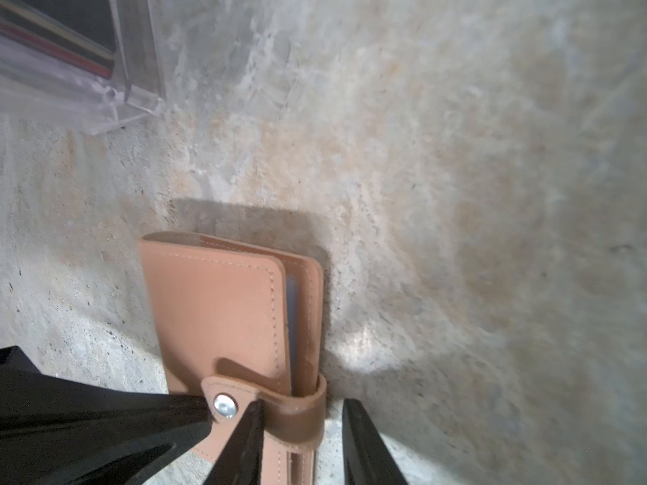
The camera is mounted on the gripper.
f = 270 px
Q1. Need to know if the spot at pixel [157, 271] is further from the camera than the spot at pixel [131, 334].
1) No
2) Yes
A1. 1

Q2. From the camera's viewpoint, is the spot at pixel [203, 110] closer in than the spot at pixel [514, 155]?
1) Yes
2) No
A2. 2

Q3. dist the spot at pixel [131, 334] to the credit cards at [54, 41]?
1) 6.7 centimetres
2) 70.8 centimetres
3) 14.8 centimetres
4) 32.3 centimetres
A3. 3

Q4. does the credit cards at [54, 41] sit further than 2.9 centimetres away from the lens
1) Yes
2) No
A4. 1

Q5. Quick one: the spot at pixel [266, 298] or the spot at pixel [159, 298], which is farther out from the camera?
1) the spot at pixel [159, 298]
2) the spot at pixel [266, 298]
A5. 1

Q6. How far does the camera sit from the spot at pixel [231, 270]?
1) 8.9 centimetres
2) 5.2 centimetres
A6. 1

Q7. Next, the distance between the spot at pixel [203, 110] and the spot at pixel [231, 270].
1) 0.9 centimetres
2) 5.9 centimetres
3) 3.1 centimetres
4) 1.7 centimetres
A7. 2

